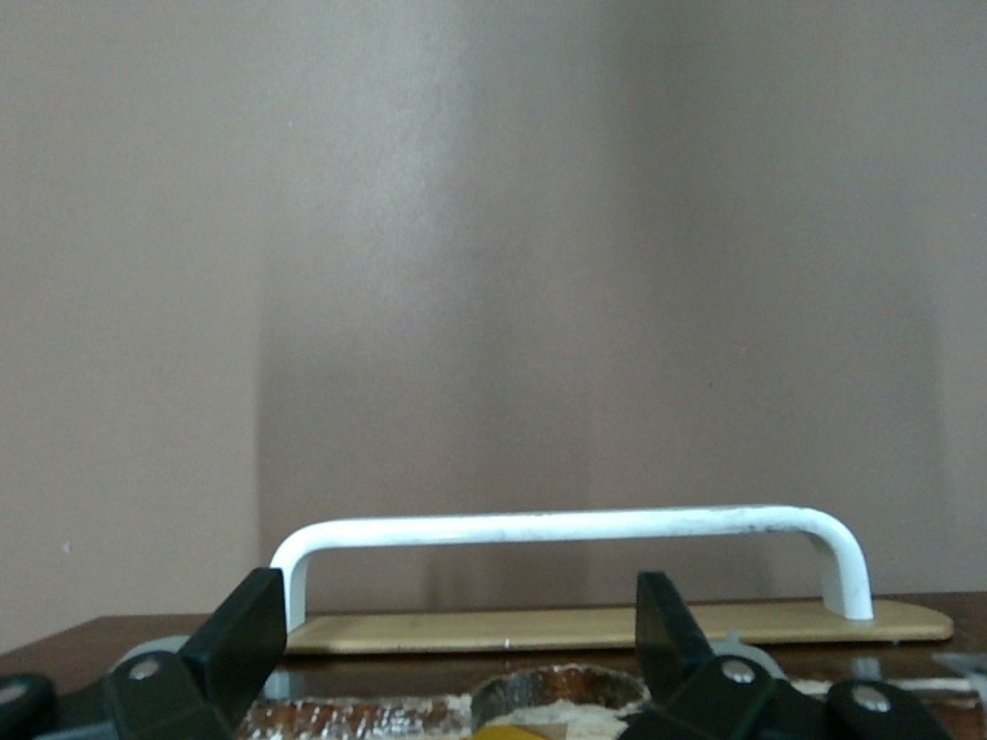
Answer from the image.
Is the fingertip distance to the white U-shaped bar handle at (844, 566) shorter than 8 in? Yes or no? yes
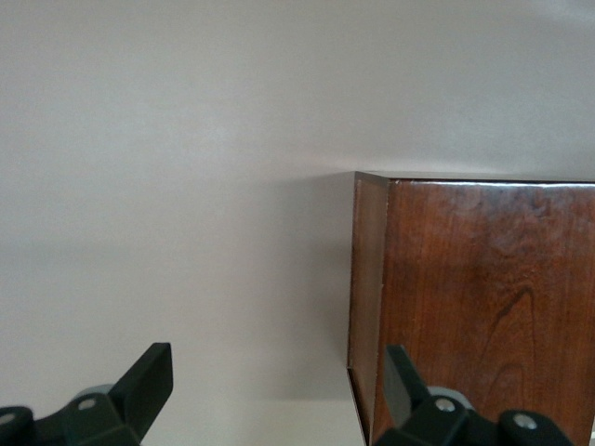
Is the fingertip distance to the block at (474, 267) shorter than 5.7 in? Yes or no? no
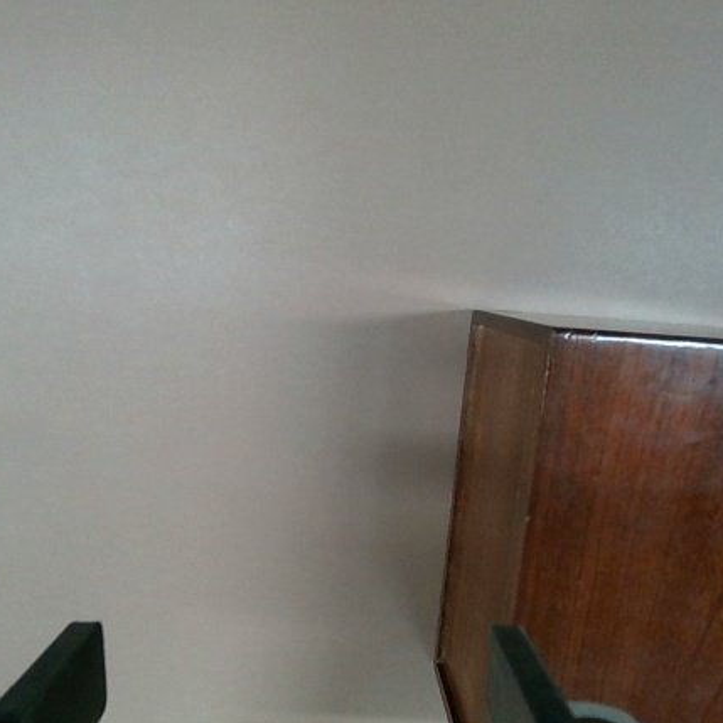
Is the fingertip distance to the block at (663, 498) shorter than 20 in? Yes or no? yes
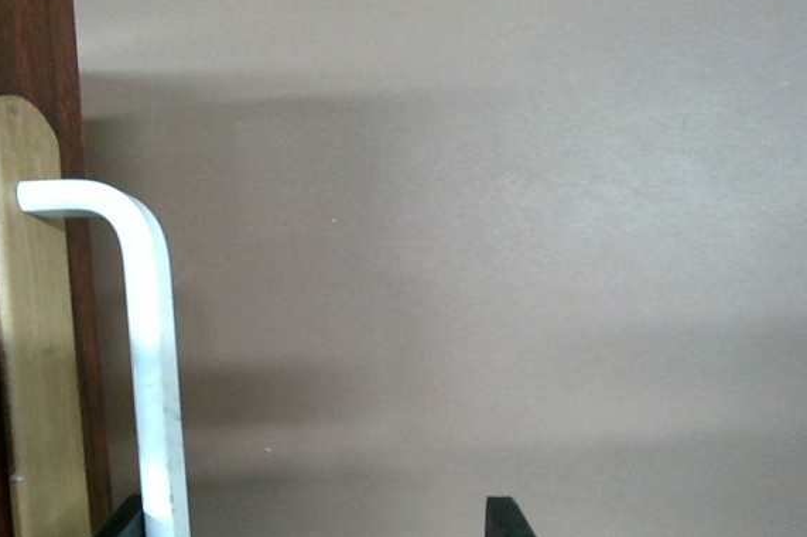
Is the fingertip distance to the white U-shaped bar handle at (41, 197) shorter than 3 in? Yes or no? no
